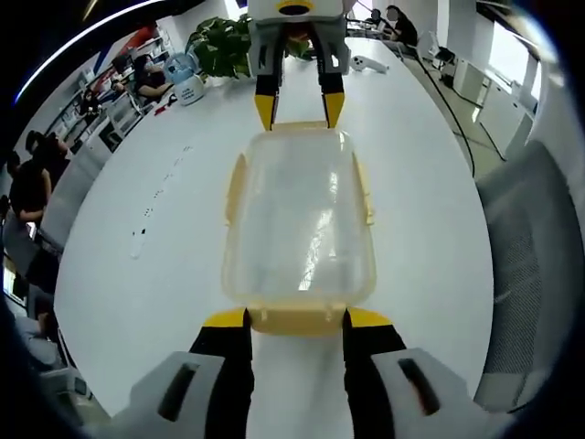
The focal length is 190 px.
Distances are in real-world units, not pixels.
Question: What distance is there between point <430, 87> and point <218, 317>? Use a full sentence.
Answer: In the real scene, point <430, 87> and point <218, 317> are separated by 349.7 cm, point to point.

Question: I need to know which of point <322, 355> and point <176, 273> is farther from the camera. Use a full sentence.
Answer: In terms of distance to the camera, between point <322, 355> and point <176, 273> the larger belongs to point <176, 273>.

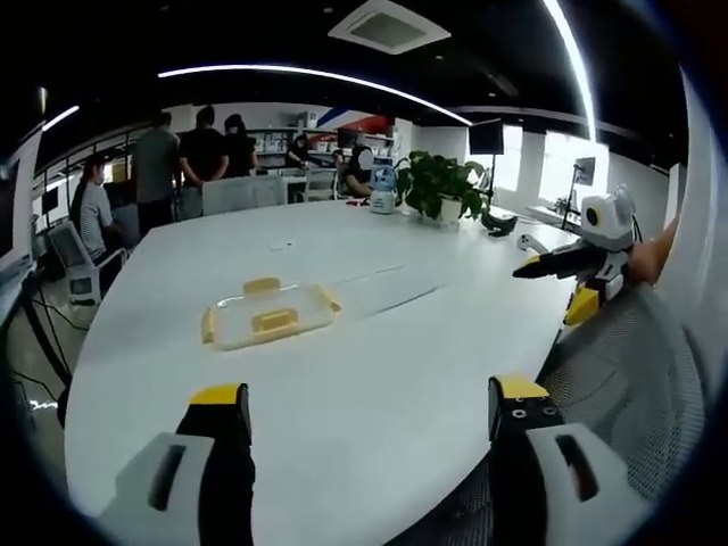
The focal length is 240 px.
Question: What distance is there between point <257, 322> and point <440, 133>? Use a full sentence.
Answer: In the real scene, point <257, 322> and point <440, 133> are separated by 678.9 cm, point to point.

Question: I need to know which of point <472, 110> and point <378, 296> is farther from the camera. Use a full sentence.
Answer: In terms of distance to the camera, between point <472, 110> and point <378, 296> the larger belongs to point <472, 110>.

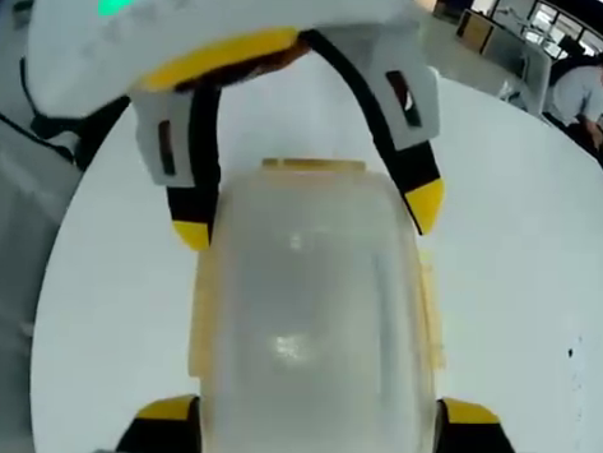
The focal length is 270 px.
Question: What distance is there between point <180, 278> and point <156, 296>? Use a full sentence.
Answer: In the real scene, point <180, 278> and point <156, 296> are separated by 2.6 cm, point to point.

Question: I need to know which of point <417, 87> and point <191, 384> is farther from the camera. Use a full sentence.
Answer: In terms of distance to the camera, between point <417, 87> and point <191, 384> the larger belongs to point <191, 384>.

